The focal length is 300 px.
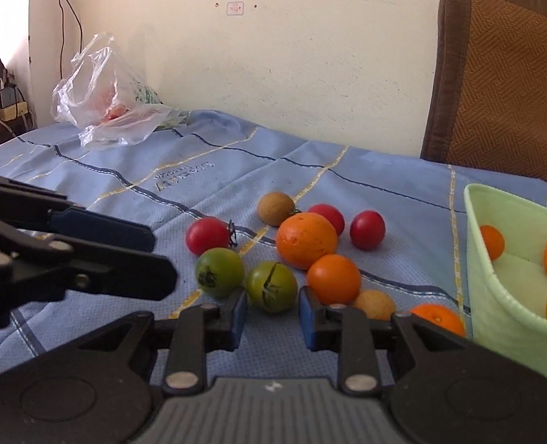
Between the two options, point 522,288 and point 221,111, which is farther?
point 221,111

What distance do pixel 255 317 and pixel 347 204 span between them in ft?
0.519

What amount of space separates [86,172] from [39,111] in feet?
1.908

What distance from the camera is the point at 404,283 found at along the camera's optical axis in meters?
0.189

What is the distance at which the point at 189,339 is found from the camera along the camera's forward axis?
7.8 cm

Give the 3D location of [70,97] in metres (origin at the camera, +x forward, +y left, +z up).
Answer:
(0.378, 0.325, 0.201)

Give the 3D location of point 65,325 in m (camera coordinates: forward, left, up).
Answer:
(0.141, 0.122, -0.061)

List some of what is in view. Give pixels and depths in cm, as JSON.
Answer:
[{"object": "plastic bag", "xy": [109, 93], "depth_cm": 38.3}, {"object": "pale green tub", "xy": [513, 327], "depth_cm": 10.2}, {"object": "blue cloth", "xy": [359, 172], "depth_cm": 36.3}, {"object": "cracked green tomato", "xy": [272, 292], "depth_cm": 15.3}]

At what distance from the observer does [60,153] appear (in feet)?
1.213

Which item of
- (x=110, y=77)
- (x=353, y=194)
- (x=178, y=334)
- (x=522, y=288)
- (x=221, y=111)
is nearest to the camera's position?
(x=178, y=334)

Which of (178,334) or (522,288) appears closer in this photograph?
(178,334)

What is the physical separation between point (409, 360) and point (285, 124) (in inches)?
17.76

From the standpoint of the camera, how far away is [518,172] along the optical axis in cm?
30.8

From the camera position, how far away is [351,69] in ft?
1.248

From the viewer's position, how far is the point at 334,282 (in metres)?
0.160

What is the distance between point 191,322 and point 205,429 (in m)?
0.049

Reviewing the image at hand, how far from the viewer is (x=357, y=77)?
38.2cm

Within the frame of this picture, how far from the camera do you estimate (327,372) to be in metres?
0.133
